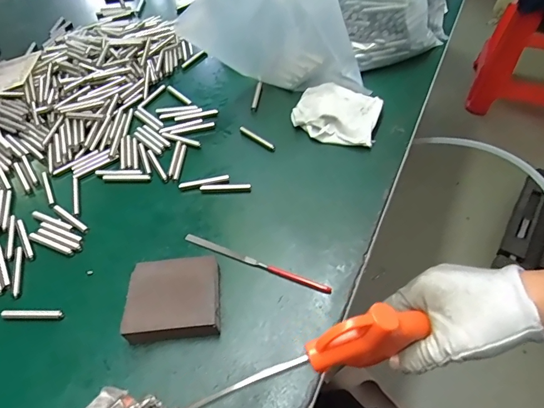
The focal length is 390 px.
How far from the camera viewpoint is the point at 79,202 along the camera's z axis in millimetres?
451

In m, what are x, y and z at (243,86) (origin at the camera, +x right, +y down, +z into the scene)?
(-0.041, -0.173, 0.576)

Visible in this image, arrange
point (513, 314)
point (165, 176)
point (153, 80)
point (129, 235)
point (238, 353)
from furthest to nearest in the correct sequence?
point (153, 80), point (165, 176), point (129, 235), point (238, 353), point (513, 314)

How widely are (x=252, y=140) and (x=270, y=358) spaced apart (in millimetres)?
276

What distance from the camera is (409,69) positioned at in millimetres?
612

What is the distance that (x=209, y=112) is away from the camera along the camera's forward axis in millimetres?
530

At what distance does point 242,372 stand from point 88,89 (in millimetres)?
460

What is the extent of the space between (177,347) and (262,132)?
28.7 centimetres

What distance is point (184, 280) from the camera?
0.358 m

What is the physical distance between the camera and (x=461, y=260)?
130.5 centimetres

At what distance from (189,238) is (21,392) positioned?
7.61 inches

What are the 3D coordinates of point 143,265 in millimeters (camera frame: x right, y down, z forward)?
(-122, 59, 369)

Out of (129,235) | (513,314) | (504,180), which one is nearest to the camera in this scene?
(513,314)

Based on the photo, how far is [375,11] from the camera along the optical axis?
1.688 feet

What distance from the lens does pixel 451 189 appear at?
1282mm

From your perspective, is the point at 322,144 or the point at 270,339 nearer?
the point at 270,339

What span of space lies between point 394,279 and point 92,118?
39.53 inches

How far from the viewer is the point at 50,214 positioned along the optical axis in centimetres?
44.4

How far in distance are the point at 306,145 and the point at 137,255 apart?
24.1 centimetres

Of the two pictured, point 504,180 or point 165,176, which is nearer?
point 165,176

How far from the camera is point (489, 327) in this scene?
0.245 meters

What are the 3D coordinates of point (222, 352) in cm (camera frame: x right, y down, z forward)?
(-4.3, 12.9, 33.9)
